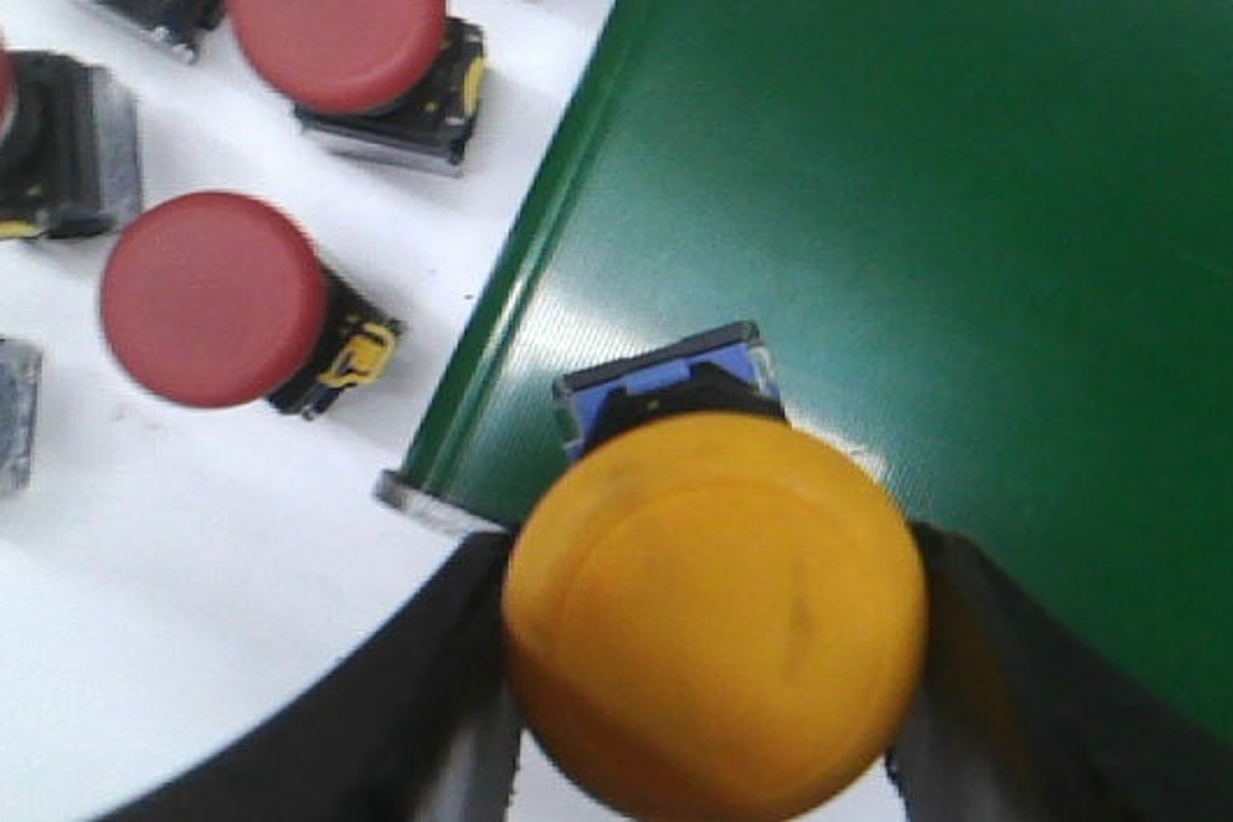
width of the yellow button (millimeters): 39
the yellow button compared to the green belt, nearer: yellow button
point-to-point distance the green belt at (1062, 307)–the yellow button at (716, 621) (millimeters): 140
